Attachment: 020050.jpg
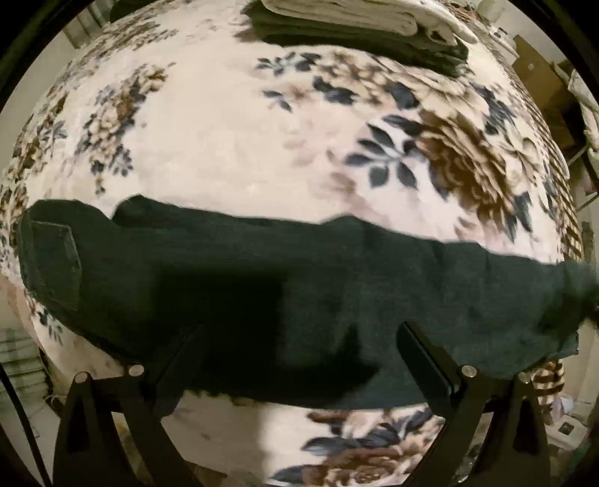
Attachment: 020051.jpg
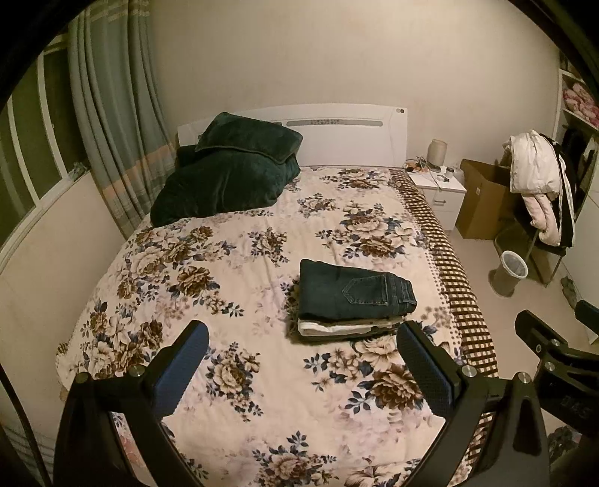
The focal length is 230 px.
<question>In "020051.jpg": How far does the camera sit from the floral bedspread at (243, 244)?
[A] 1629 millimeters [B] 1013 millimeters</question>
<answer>[B]</answer>
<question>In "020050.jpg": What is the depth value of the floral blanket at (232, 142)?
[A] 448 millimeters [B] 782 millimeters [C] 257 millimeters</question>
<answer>[C]</answer>
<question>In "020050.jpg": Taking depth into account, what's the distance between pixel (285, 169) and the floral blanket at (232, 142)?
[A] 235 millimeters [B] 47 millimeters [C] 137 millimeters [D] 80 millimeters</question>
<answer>[D]</answer>
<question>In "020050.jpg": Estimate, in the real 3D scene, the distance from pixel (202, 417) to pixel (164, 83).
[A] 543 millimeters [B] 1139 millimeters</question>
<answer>[A]</answer>
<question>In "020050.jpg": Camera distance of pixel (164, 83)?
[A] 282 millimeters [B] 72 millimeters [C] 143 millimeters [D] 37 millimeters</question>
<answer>[A]</answer>
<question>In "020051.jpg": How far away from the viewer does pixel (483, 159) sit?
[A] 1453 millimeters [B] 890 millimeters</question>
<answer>[A]</answer>
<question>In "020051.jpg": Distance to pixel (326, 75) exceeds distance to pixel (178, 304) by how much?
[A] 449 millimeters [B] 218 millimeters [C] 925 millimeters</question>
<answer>[A]</answer>
